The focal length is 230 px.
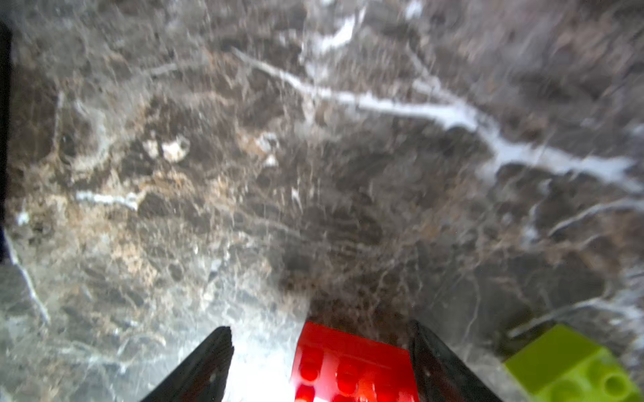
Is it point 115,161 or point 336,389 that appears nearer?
point 336,389

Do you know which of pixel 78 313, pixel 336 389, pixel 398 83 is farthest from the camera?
pixel 78 313

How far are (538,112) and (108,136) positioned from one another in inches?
9.06

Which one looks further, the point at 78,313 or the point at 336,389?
the point at 78,313

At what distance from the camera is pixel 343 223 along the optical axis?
116mm

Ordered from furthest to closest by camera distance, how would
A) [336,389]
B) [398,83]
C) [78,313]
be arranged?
[78,313] → [398,83] → [336,389]

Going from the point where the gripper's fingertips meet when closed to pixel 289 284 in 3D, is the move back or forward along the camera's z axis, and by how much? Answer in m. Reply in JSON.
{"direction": "forward", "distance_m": 0.024}

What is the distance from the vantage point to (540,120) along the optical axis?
4.17 inches

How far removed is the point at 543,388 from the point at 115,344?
0.212 m

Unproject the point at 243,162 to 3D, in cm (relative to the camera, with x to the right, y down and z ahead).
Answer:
(-4.1, -2.2, 12.3)

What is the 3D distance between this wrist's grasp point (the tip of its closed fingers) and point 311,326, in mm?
16

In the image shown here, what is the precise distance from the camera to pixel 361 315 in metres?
0.115

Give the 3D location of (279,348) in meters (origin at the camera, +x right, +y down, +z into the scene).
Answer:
(-0.021, 0.070, 0.120)

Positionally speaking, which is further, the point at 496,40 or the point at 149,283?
the point at 149,283

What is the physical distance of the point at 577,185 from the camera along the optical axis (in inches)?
4.09

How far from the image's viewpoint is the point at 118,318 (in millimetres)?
131

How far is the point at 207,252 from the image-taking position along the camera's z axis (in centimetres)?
12.5

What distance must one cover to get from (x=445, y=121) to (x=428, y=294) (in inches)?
3.16

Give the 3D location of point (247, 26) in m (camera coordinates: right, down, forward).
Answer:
(-0.040, -0.092, 0.124)

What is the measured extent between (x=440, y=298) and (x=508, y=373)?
0.139ft

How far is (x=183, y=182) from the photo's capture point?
0.418 feet

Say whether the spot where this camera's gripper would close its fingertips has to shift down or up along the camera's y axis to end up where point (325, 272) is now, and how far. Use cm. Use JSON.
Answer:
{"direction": "up", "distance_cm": 1.9}

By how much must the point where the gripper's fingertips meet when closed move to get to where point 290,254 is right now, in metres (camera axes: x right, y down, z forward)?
(-0.016, -0.027, 0.024)

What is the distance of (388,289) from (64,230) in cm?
19.3

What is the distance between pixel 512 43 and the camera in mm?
108

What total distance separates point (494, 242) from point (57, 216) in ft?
0.805

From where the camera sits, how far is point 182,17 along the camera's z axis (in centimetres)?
12.9
